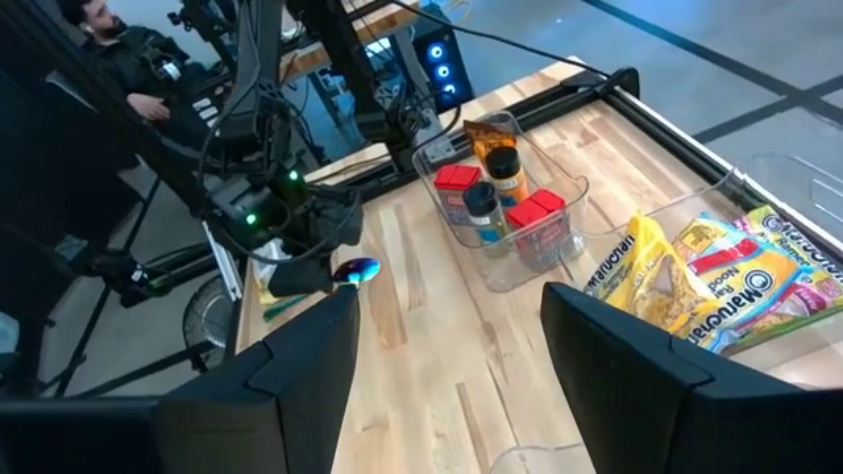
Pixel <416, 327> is 0.00 meters above the tabletop.
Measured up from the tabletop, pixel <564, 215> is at 0.09 meters.
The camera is 0.47 meters above the tabletop.
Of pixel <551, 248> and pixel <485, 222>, pixel <551, 248> is lower.
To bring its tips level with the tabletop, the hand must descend 0.38 meters.
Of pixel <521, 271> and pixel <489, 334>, pixel <521, 271> is higher.
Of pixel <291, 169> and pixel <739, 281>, pixel <291, 169> is higher.
